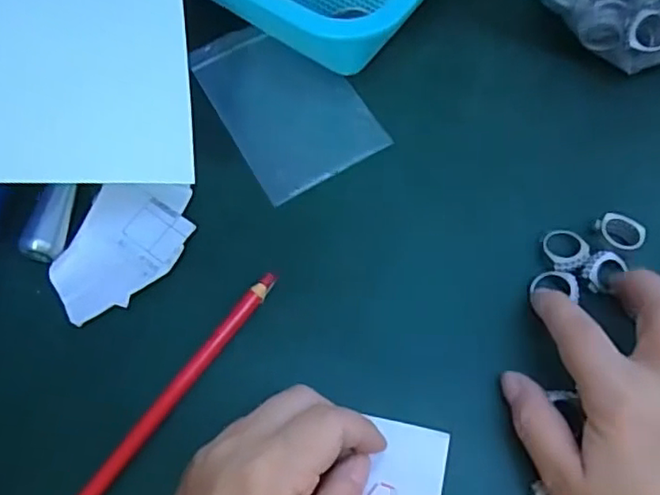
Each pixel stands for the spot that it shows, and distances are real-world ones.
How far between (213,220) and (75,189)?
3.15 inches

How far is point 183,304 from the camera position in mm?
323

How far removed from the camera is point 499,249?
0.34 metres

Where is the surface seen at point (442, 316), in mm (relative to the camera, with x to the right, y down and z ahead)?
(61, 38, 335)

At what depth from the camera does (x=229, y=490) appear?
23.7cm

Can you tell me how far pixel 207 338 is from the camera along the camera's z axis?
0.31 m

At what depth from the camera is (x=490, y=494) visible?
0.983ft

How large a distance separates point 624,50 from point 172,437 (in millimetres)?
327

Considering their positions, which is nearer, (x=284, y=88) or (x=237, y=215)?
(x=237, y=215)

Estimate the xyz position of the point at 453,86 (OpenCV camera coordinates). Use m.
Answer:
(0.074, -0.097, 0.371)

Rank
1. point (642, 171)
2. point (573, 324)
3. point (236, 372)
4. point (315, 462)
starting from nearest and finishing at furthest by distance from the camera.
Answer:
1. point (315, 462)
2. point (573, 324)
3. point (236, 372)
4. point (642, 171)

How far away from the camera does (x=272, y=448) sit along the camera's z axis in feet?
0.80

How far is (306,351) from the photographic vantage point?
1.070ft

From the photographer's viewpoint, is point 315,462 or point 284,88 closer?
point 315,462

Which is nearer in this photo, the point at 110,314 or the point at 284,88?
the point at 110,314

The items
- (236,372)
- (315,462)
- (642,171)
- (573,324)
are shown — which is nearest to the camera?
(315,462)

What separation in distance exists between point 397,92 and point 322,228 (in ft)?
0.32

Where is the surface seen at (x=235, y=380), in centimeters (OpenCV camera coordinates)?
(-4.8, 6.8, 31.5)

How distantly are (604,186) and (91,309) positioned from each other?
289 mm

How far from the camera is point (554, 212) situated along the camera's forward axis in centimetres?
34.0

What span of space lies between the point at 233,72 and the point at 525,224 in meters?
0.20

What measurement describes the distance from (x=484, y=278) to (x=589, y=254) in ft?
0.18

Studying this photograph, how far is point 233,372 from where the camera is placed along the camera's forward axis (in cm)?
31.5
